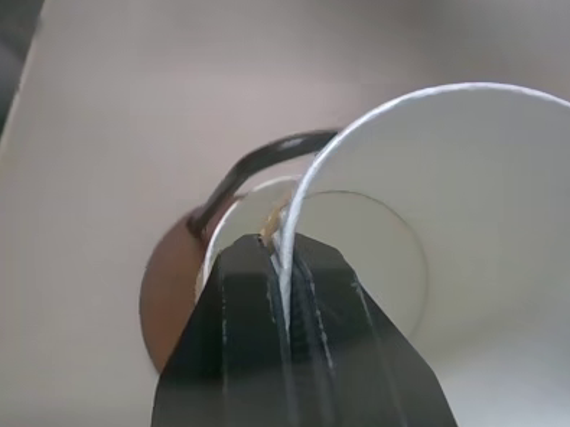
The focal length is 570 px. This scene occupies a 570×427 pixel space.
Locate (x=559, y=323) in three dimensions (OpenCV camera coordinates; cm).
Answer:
(5.2, 2.1, 11.7)

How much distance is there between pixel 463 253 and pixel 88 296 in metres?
0.181

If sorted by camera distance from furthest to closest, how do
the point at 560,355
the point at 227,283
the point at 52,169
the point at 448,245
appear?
the point at 52,169 > the point at 448,245 > the point at 560,355 > the point at 227,283

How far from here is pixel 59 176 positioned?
0.877 ft

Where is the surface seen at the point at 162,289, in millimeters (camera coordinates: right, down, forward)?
(-57, 35, 263)

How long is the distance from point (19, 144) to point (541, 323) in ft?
0.783

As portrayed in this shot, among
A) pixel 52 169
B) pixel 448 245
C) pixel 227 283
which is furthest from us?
pixel 52 169

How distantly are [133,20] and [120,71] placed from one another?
3.0cm

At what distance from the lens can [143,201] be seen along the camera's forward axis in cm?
27.5

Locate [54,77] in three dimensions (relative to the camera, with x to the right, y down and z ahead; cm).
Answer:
(-11.7, -6.9, 27.6)

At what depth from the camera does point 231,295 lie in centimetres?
7.1

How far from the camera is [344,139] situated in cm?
8.4

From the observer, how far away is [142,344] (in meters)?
0.262

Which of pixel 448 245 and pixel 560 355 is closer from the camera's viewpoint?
pixel 560 355

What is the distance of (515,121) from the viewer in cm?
9.0

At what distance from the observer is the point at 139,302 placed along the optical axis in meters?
0.265

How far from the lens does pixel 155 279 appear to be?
26.4 cm

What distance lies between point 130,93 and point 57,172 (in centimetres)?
5.5

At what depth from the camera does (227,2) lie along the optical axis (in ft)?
1.013

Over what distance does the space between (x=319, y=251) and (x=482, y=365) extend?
2.77 inches

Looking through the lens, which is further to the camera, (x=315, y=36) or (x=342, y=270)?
(x=315, y=36)

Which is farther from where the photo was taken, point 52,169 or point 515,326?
point 52,169

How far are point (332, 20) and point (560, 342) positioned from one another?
0.249 meters
